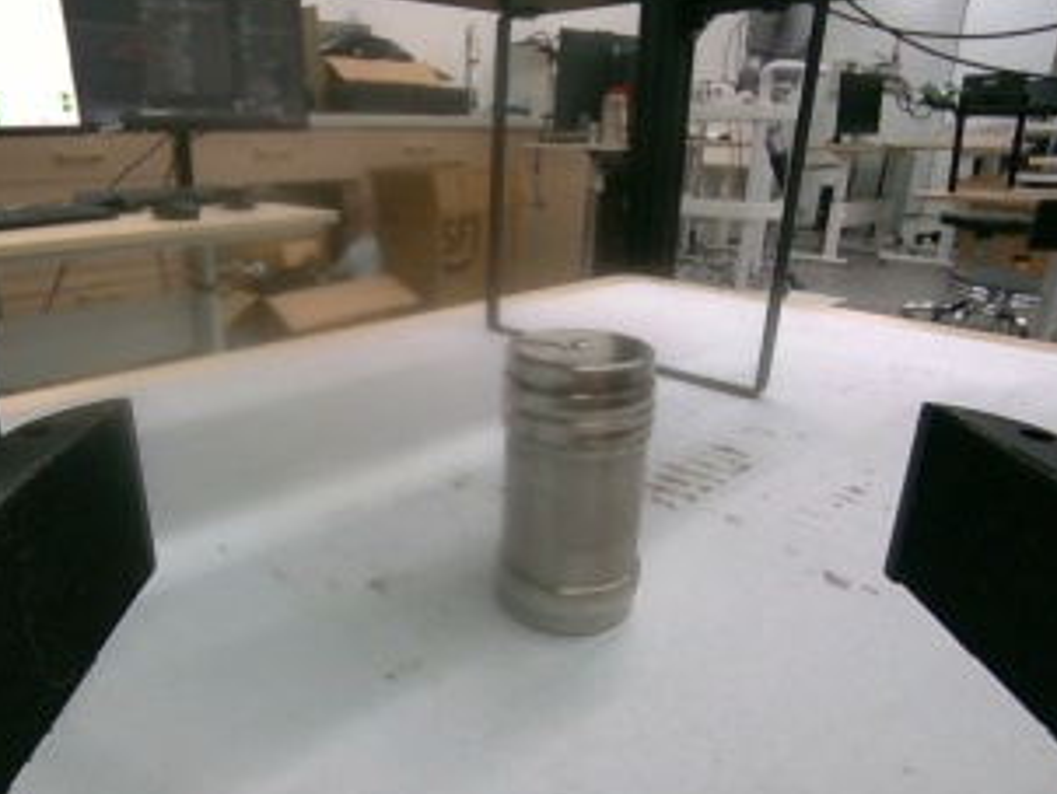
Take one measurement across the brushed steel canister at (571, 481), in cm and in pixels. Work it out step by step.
True span: about 3.7 cm
Edge pixels: (505, 480), (642, 484)
Span in the image = sqrt((642 - 505)^2 + (484 - 480)^2) = 137 px
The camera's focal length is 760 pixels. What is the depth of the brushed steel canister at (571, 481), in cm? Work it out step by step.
Depth = focal length * true span / span in the image = 760 * 3.7 / 137 = 20.5 cm
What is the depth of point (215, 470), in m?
0.316
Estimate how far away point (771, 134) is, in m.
2.809
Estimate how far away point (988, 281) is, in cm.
197.3
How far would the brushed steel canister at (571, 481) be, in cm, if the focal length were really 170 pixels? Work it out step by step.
Depth = focal length * true span / span in the image = 170 * 3.7 / 137 = 4.6 cm
